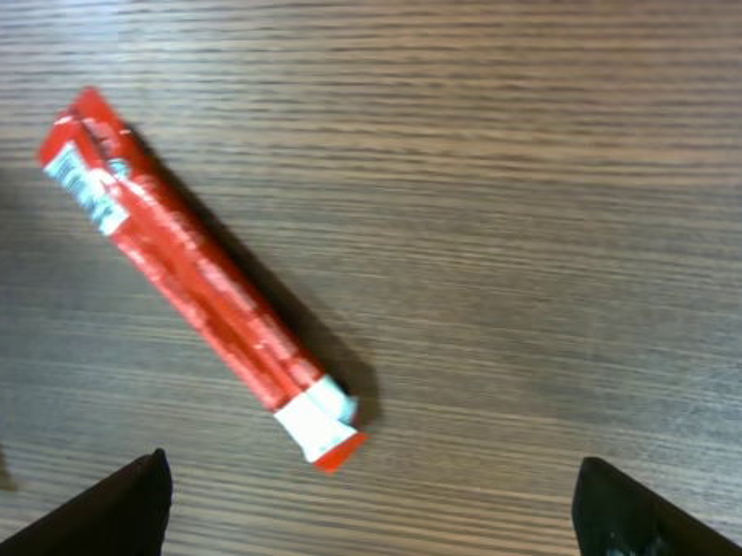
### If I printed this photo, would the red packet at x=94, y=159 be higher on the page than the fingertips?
yes

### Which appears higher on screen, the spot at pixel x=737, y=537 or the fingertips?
the fingertips

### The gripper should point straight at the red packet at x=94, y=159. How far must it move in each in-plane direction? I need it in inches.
3.6 in left; 1.5 in up

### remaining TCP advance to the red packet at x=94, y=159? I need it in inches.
3.9 in

